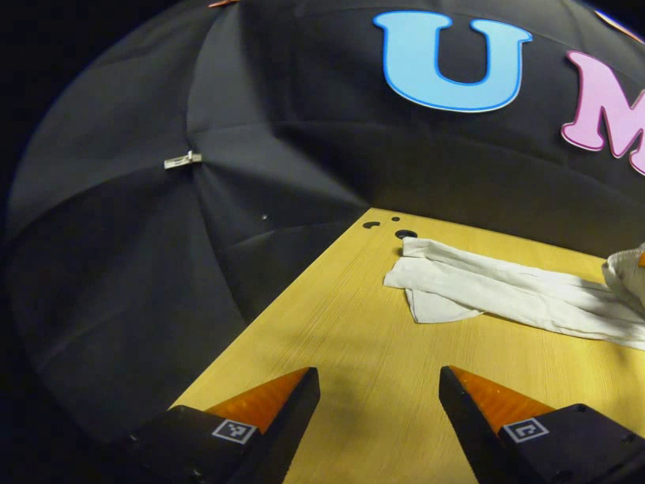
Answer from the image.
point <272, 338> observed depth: 32.6cm
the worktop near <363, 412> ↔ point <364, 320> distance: 15.8cm
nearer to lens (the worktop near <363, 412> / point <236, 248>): the worktop near <363, 412>
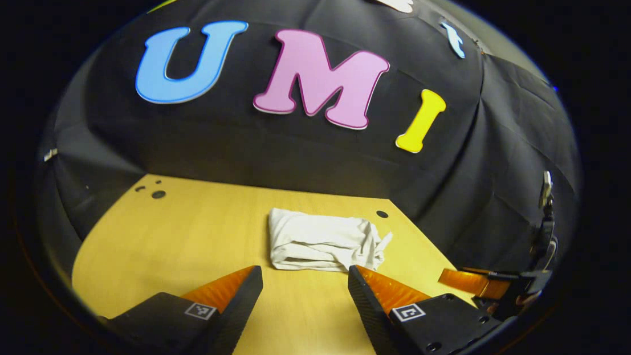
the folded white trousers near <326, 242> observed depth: 41.9cm
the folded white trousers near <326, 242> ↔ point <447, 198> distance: 65.1cm
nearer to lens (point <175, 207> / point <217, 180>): point <175, 207>
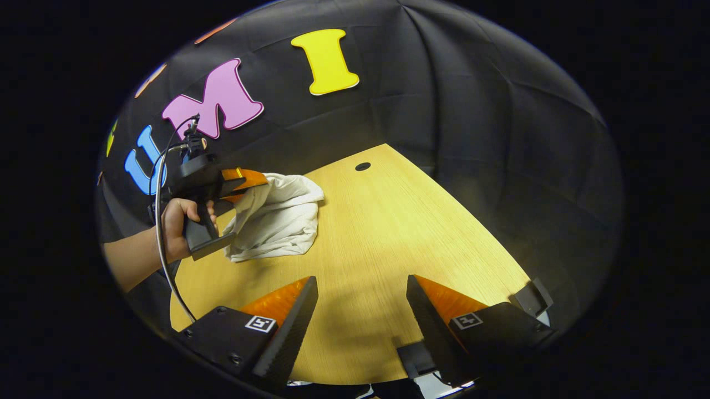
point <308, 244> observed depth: 38.3cm
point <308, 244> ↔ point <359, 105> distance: 53.3cm
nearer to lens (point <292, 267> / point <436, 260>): point <436, 260>
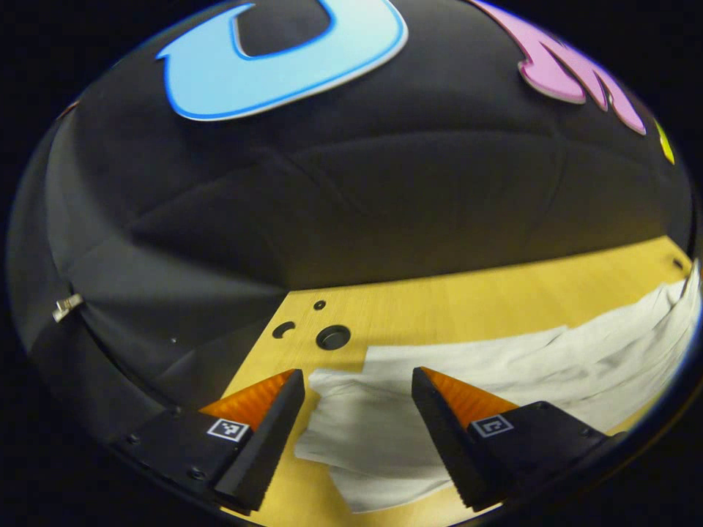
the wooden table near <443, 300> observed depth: 33.8cm
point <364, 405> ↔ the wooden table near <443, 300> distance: 21.3cm
